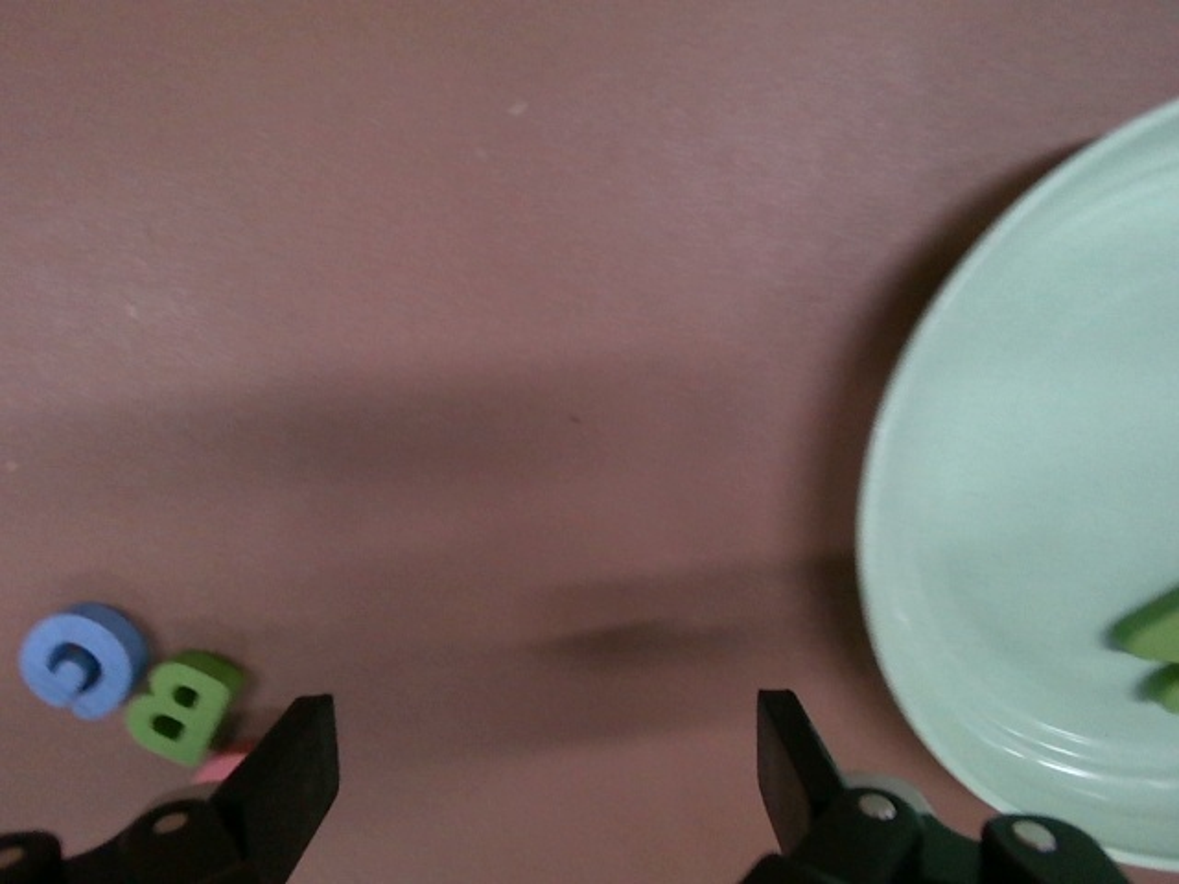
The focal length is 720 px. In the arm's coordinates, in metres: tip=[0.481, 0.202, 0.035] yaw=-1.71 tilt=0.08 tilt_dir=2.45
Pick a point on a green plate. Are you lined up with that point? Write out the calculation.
Green plate: at (995, 553)
Going straight down, the gripper lands at: (560, 625)
Offset right in the picture ≈ 0.120 m
Offset up in the picture ≈ 0.022 m
Picture right, in the arm's axes = (cos(yaw), sin(yaw)) = (cos(-1.71), sin(-1.71)) = (-0.139, -0.990)
Picture up, in the arm's axes = (-sin(yaw), cos(yaw)) = (0.990, -0.139)
Move = offset right * picture right + offset up * picture up = 0.120 * (-0.139, -0.990) + 0.022 * (0.990, -0.139) = (0.005, -0.122) m
Target = tip + move = (0.481, 0.202) + (0.005, -0.122) = (0.486, 0.080) m
Length of the move = sqrt(0.005^2 + (-0.122)^2) = 0.122 m
Lined up (within 0.02 m)? 0.122 >= 0.02, so no
